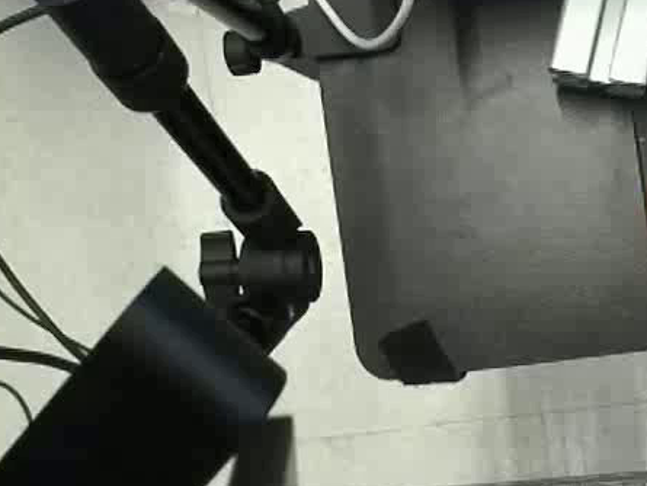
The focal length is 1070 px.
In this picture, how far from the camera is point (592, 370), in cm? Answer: Around 121.7 cm.
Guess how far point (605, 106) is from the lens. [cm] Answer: Around 48.2 cm.
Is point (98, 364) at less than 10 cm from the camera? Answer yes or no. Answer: No.
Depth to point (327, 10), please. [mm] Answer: Around 512 mm.
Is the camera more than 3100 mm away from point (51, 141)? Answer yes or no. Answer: No.
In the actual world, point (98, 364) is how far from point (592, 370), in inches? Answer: Around 43.0 in.
